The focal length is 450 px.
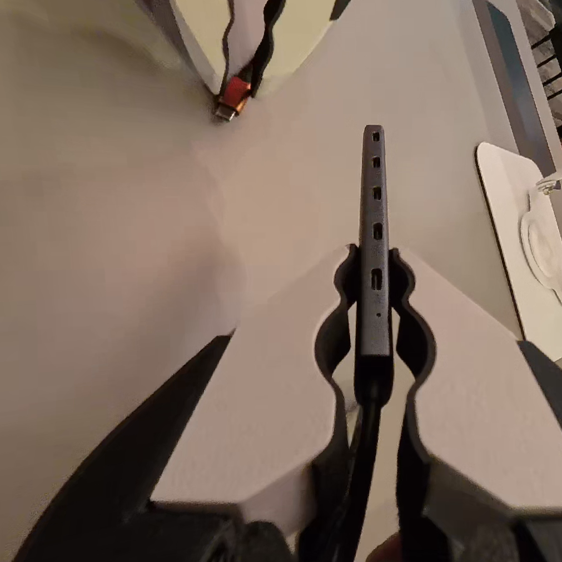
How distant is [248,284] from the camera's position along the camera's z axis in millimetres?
219

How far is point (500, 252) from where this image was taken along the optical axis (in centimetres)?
38.5

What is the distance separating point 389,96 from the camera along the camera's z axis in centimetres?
33.9

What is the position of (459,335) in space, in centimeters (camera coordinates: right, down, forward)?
(3.9, 1.2, 8.9)

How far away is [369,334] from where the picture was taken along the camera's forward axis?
103mm

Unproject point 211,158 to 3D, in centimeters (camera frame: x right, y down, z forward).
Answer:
(-2.9, -5.8, 22.8)

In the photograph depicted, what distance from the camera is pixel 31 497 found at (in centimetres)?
15.3

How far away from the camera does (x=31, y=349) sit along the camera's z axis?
0.542 feet

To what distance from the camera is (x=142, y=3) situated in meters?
0.230

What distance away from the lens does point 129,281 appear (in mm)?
189

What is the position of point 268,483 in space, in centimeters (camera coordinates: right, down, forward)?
(-0.1, 3.0, 6.6)

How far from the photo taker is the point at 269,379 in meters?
0.086
